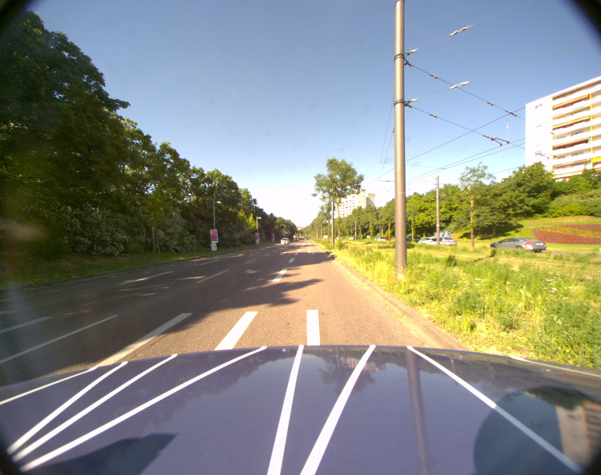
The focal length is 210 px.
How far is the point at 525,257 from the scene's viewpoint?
1285cm

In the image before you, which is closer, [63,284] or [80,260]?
[63,284]

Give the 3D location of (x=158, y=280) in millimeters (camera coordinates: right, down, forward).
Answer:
(-6369, 1793, 9362)

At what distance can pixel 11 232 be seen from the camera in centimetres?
1106

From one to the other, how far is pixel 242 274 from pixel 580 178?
57805 millimetres

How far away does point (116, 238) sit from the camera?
1552 centimetres

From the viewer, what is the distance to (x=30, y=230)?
1193cm

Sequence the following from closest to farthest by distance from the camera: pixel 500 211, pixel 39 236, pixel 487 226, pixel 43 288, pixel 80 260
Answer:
pixel 43 288 → pixel 39 236 → pixel 80 260 → pixel 500 211 → pixel 487 226

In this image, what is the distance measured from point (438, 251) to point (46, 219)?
27797mm

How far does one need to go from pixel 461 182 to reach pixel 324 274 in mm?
19563

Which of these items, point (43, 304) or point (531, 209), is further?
point (531, 209)

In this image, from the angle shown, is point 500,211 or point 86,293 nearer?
point 86,293

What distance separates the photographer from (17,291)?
755 cm

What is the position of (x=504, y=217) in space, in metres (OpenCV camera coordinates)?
(32.30, -3.59, 33.53)

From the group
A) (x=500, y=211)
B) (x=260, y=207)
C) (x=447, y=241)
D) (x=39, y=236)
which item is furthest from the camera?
(x=260, y=207)

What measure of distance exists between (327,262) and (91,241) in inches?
622

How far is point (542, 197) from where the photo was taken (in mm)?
34926

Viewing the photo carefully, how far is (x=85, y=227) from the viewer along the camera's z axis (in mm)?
14040

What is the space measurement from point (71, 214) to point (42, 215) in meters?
1.76

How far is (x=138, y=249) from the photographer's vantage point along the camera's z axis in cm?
1722

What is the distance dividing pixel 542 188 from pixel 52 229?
193 feet

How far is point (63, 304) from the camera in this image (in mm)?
6066

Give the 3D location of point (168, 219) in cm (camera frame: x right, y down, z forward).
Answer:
(-1430, -213, 2274)
